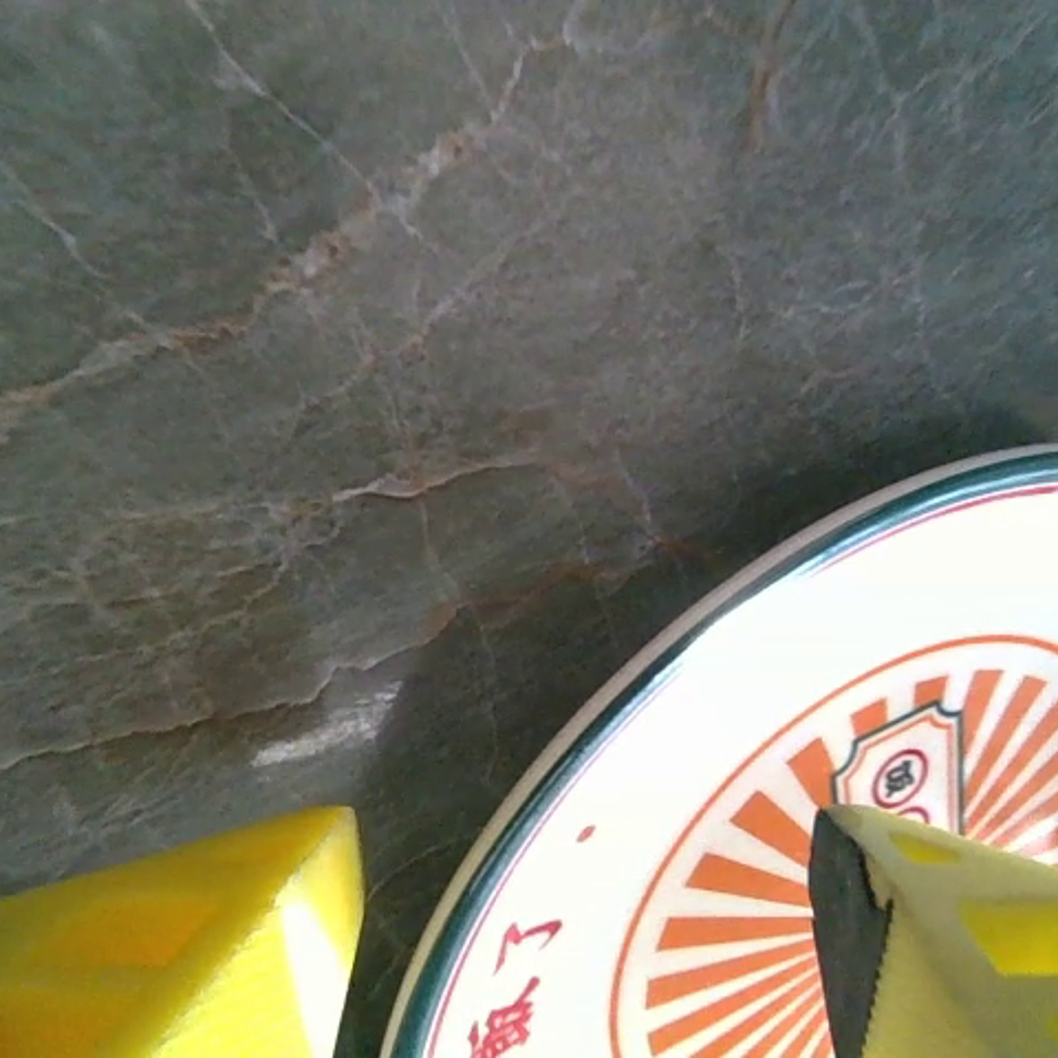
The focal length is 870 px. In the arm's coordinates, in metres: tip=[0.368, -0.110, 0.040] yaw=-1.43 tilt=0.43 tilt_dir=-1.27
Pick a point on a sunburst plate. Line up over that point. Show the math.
Sunburst plate: pixel (937, 662)
Going straight down, the gripper lands at: (538, 780)
Offset right in the picture: about 0.068 m
Offset up in the picture: about -0.004 m
Picture right, in the arm's axes = (cos(yaw), sin(yaw)) = (cos(-1.43), sin(-1.43)) = (0.140, -0.990)
Picture up, in the arm's axes = (-sin(yaw), cos(yaw)) = (0.990, 0.140)
Move = offset right * picture right + offset up * picture up = 0.068 * (0.140, -0.990) + (-0.004) * (0.990, 0.140) = (0.006, -0.068) m
Target = tip + move = (0.368, -0.110) + (0.006, -0.068) = (0.374, -0.178) m
Length of the move = sqrt(0.006^2 + (-0.068)^2) = 0.068 m
Lined up already (within 0.02 m)? 0.068 >= 0.02, so no
